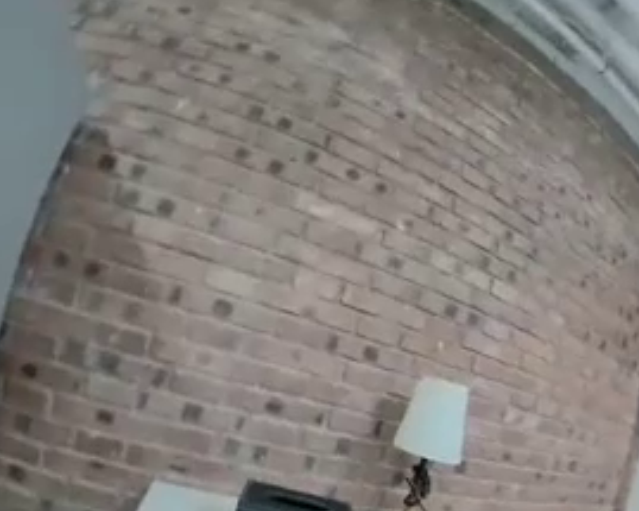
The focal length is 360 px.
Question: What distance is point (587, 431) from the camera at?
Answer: Point (587, 431) sits about 38.4 inches away.

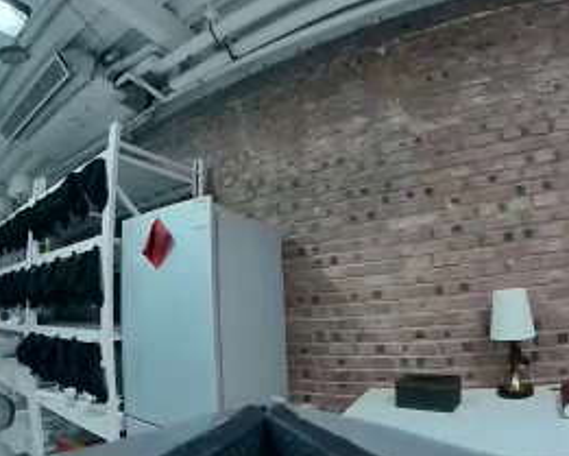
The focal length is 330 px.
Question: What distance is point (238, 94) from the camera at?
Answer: Point (238, 94) sits about 78.0 inches away.

